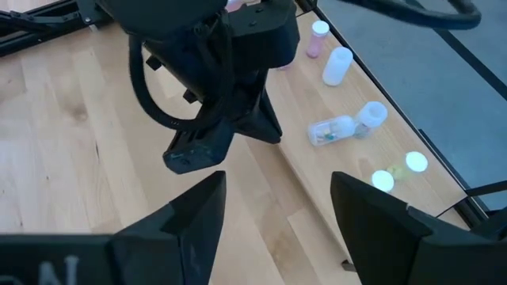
left-right and up-down from the gripper axis to the white bottle located at 337,65: Right by 12.0 centimeters; up by 2.7 centimeters
the toppled bottle located at 337,129 left or right of hand: Right
end effector approach offset of the toppled bottle located at 337,129: 26.5 centimeters
the white bottle located at 337,65 axial distance ahead of gripper: 30.8 centimeters
